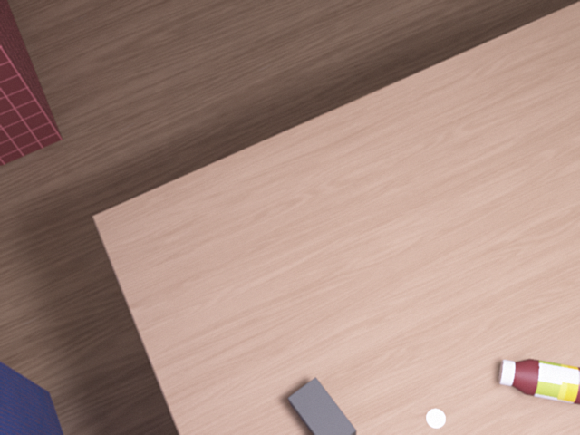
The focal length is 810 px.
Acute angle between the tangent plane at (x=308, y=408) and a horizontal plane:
0°
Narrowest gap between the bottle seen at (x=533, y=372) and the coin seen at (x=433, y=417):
77 mm
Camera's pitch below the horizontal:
65°
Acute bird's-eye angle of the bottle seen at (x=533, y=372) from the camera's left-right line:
12°
